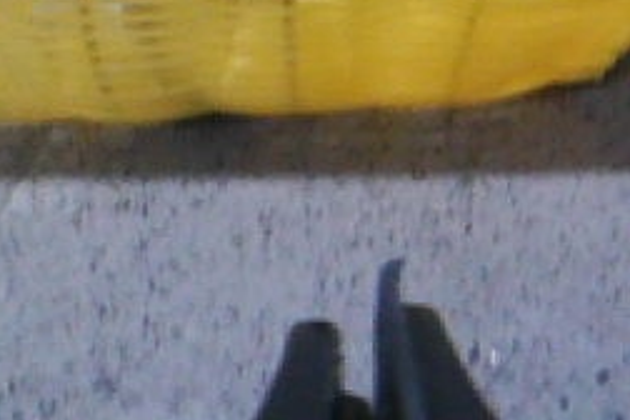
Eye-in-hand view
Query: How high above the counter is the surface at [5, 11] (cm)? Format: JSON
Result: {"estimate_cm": 4.8}
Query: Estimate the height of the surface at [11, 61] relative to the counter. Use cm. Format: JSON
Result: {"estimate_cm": 3.1}
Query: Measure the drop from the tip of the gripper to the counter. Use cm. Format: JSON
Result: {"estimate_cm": 7.7}
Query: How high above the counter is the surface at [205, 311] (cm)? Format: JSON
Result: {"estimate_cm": 0.0}
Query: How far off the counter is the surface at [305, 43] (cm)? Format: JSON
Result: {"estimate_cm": 3.4}
